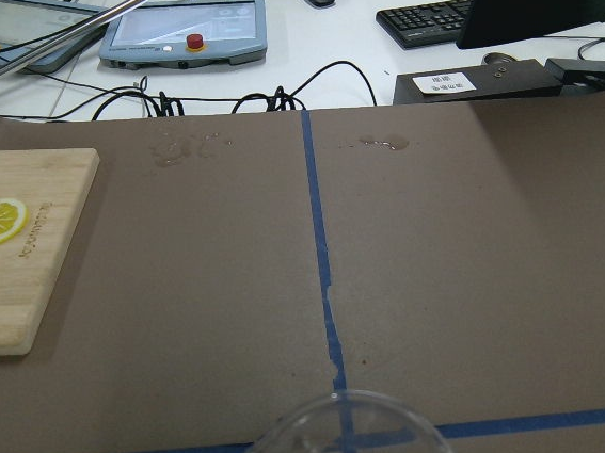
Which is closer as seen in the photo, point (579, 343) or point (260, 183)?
point (579, 343)

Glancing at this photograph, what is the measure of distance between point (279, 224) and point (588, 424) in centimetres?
29.6

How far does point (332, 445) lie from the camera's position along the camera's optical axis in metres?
0.311

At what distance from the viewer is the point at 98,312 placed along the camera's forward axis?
1.344ft

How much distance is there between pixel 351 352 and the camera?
1.260 ft

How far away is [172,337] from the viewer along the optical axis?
0.394 m

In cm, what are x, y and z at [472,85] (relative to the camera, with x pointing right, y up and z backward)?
(24.4, 20.3, -70.9)

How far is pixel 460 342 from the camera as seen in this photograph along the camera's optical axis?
389mm

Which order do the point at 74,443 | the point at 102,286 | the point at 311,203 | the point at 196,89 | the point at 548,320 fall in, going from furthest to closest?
the point at 196,89
the point at 311,203
the point at 102,286
the point at 548,320
the point at 74,443

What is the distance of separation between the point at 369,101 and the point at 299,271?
455 mm

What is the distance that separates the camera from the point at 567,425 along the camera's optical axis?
0.344m

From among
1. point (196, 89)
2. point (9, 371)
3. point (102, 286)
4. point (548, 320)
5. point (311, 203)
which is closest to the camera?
point (9, 371)

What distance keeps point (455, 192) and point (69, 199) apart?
383 mm

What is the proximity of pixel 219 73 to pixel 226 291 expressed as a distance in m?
0.551

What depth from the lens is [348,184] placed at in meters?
0.516

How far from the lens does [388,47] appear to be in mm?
924

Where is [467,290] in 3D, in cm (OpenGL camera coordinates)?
(14.2, -5.5, -42.4)

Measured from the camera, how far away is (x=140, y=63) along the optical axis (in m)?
0.861

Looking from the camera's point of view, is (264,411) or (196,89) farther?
(196,89)

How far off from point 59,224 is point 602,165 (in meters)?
0.559

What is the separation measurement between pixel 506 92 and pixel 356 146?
0.282m

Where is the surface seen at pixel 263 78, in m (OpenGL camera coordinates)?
(-0.068, 0.257, -0.852)

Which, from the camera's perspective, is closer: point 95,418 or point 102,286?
point 95,418
